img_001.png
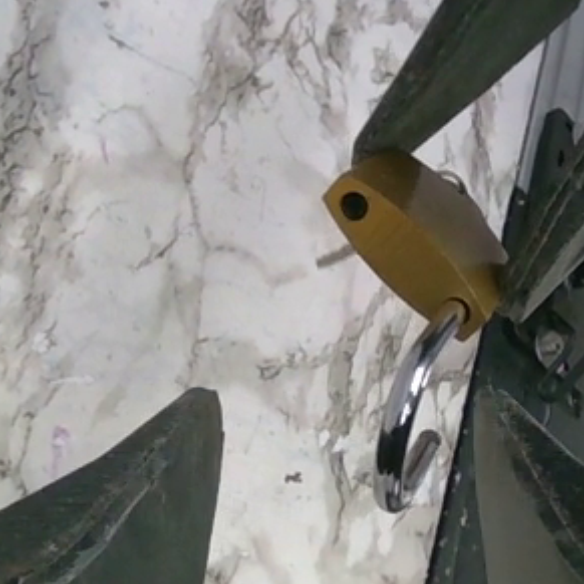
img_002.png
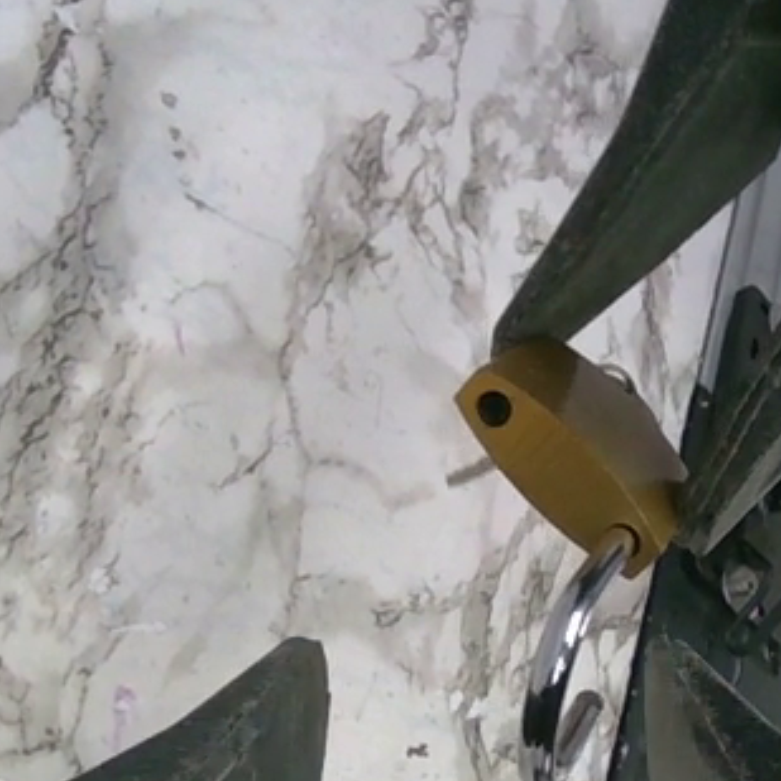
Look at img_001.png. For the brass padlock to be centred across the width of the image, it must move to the left.
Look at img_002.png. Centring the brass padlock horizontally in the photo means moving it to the left.
